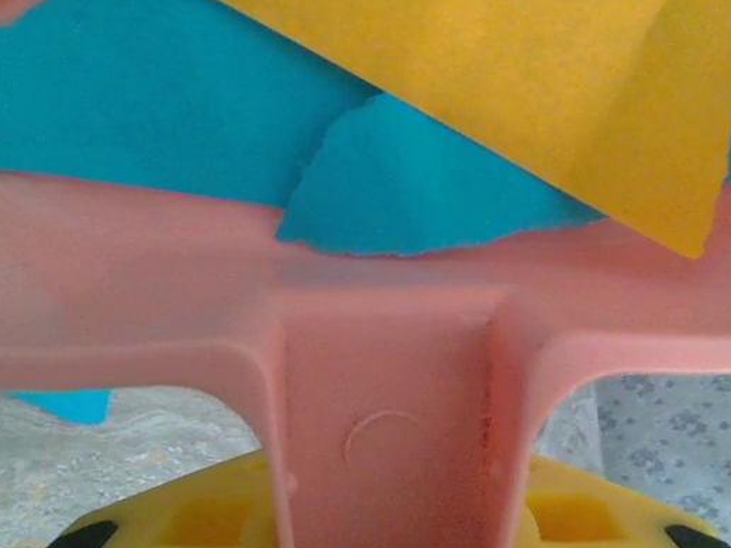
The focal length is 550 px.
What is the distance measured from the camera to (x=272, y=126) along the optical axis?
0.253ft

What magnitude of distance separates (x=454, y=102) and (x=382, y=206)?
1.7 centimetres

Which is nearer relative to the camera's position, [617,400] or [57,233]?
[57,233]

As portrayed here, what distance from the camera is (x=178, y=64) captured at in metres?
0.075

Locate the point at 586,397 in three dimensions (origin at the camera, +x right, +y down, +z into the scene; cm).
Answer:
(31.9, 17.9, 79.0)

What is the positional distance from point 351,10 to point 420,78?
1.3 centimetres

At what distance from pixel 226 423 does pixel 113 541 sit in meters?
0.355

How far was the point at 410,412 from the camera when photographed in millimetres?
61

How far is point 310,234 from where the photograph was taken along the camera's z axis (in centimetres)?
7.6

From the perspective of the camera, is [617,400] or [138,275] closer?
[138,275]

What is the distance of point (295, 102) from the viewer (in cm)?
7.6

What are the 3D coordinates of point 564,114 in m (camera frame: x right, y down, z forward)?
(0.027, -0.022, 0.074)

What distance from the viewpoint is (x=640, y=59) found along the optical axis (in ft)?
0.237

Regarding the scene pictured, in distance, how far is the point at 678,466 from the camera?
30.96 inches

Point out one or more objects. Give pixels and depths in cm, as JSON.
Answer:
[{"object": "scraps", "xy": [486, 20], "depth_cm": 7.2}]

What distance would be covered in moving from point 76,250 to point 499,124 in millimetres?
58

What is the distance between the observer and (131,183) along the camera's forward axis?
7.8cm

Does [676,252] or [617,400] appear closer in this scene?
[676,252]
